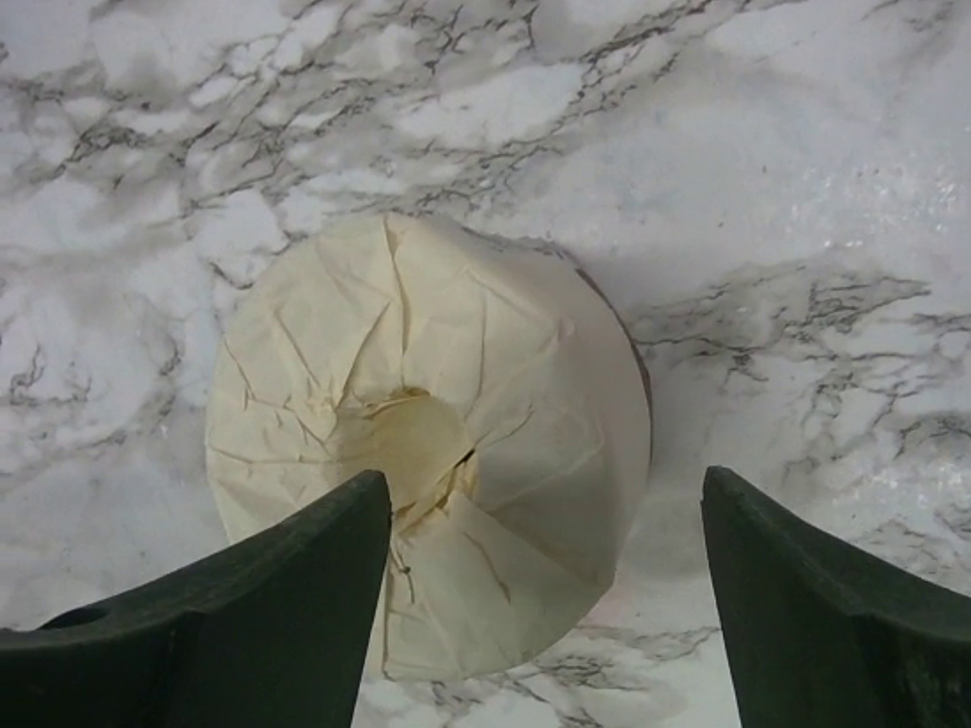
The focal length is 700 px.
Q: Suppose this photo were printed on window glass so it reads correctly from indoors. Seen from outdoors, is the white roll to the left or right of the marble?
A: right
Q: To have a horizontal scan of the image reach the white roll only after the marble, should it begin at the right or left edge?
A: right
